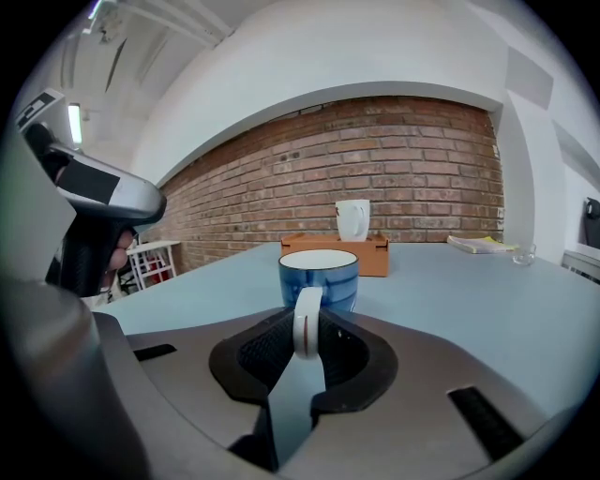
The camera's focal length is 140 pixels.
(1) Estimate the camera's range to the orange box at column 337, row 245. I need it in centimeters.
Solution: approximately 28.4 centimeters
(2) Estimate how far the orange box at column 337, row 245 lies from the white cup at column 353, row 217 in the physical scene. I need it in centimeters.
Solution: approximately 6.4 centimeters
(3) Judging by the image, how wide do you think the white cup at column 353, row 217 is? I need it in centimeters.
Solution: approximately 6.8 centimeters
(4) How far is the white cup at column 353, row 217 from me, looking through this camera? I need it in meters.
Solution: approximately 0.273 meters
